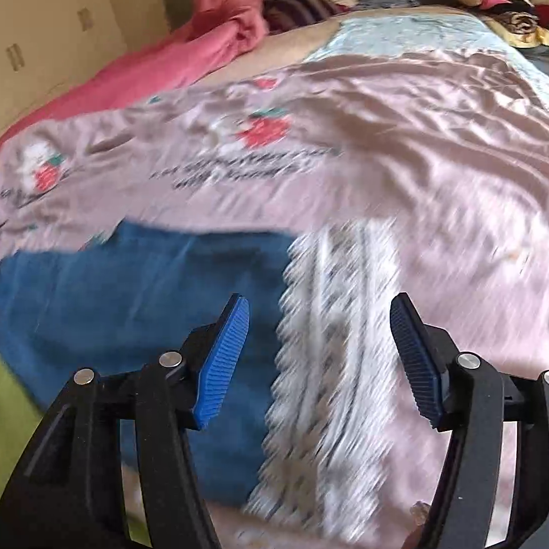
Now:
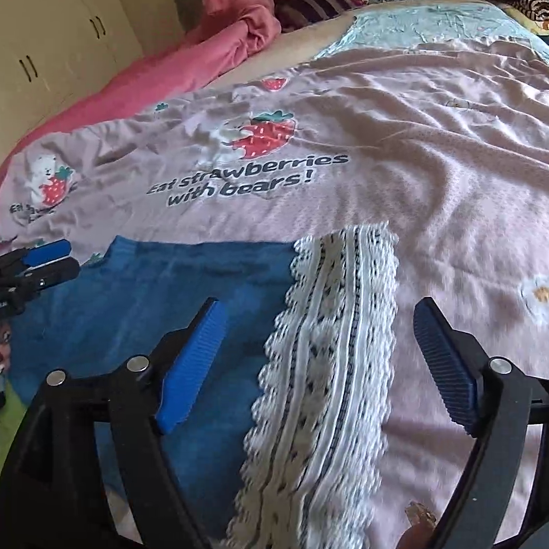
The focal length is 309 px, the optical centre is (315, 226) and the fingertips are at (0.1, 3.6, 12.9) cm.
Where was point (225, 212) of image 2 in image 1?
[232, 194]
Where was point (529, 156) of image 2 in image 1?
[498, 153]
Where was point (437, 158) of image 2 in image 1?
[419, 153]
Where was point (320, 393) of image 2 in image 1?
[335, 371]
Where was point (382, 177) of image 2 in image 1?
[372, 167]
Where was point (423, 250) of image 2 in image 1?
[412, 227]
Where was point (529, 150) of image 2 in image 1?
[498, 149]
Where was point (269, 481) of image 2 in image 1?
[292, 451]
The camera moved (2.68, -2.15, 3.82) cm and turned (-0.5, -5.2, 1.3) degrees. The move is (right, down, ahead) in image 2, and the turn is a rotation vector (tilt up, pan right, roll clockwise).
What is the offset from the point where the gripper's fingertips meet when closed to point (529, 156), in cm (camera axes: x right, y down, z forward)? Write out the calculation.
Same point in image 1: (498, 153)
Lens distortion: significant, but it mostly cancels in the depth
Corrected for the turn = (498, 153) rotated by (0.5, 5.2, -1.3) degrees = (537, 141)
Shift in y = 141 - 156 = -15 px
Pixels from centre = 141 - 226 = -85 px
Depth = (focal length · move down - pixels from centre · move ahead) / shift = (309 · (-2.15) - (-85) · 3.82) / (-15) = (-664.35 - (-324.7)) / (-15) = -339.65 / (-15) = 22.6 cm
Right of the camera ≈ 19.4 cm
Down from the camera ≈ -6.3 cm
From the fingertips = (right, down, depth) - fingertips = (19.4, -6.3, 22.6) - (0.1, 3.6, 12.9) = (19.3, -9.9, 9.7) cm
Between the fingers? no
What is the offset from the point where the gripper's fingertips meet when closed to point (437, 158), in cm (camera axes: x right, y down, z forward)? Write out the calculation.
Same point in image 1: (419, 153)
Lens distortion: too large to triangulate
Estimated depth ≈ 24.4 cm
Right of the camera ≈ 10.3 cm
Down from the camera ≈ -5.8 cm
From the fingertips = (right, down, depth) - fingertips = (10.3, -5.8, 24.4) - (0.1, 3.6, 12.9) = (10.2, -9.4, 11.5) cm
Between the fingers? no
